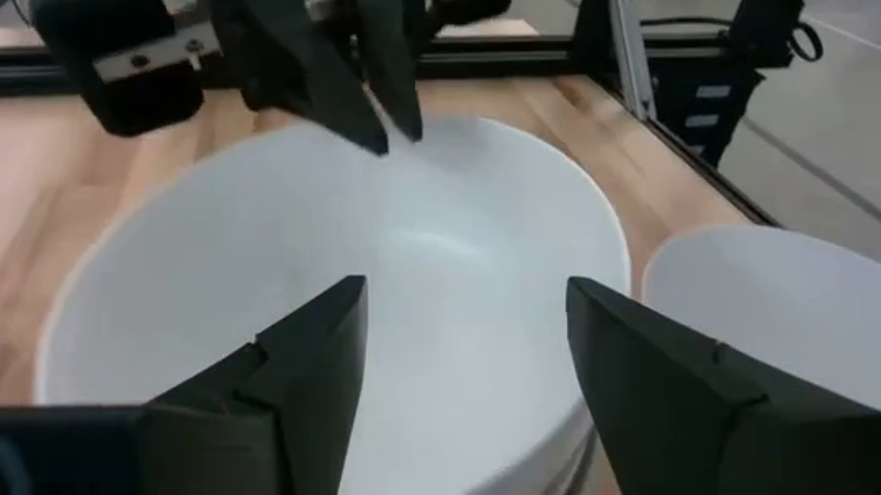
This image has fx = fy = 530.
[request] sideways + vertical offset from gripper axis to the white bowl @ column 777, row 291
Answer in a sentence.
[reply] It's 186 millimetres to the right and 87 millimetres down.
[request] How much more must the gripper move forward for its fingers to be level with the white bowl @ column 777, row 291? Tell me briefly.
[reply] Around 160 millimetres forward.
